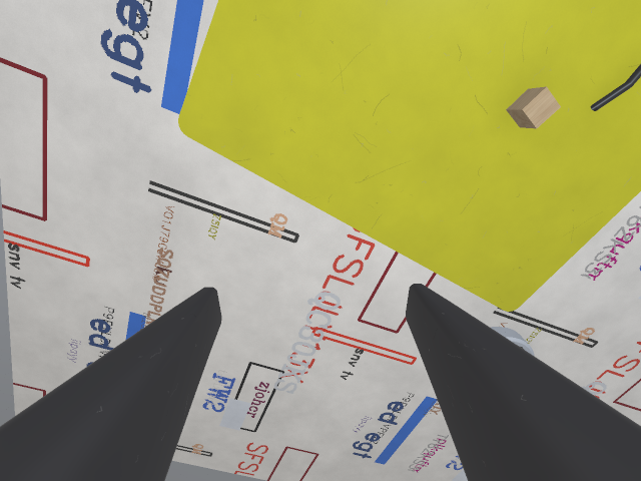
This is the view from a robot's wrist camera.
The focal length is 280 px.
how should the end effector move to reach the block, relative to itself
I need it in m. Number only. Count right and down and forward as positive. [0.175, -0.060, 0.166]
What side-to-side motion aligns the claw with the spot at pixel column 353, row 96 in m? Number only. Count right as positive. 0.035
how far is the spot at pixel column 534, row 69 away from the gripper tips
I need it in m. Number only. 0.276
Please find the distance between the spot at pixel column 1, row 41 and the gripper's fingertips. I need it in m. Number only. 0.330
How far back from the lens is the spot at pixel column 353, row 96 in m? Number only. 0.238
